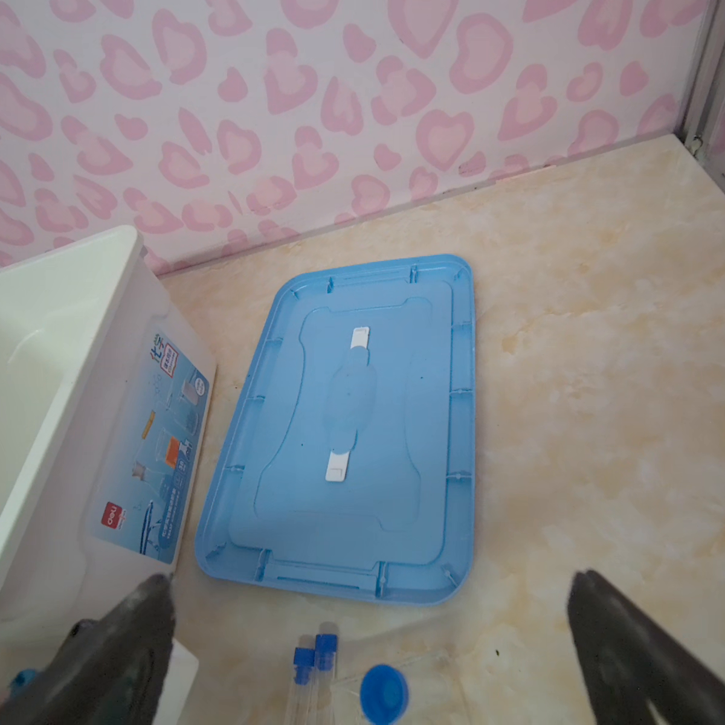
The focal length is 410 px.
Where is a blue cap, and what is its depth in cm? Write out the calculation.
Position in the image: (383, 683)
Edges: (360, 694), (408, 694)
Span in pixels = 408 - 360 = 48 px
Physical span ≈ 1.7 cm
Depth = focal length * physical span / span in pixels = 410 * 1.7 / 48 = 14.5 cm
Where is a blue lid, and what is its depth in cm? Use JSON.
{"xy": [339, 504], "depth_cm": 35.1}
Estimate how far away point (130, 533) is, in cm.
31.7
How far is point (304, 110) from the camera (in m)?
0.50
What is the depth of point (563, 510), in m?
0.30
